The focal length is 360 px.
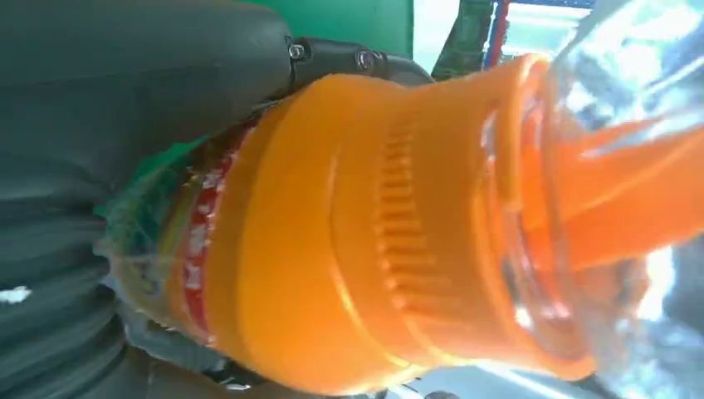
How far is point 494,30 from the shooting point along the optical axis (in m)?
2.507

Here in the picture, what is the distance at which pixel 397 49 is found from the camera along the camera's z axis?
2.714ft
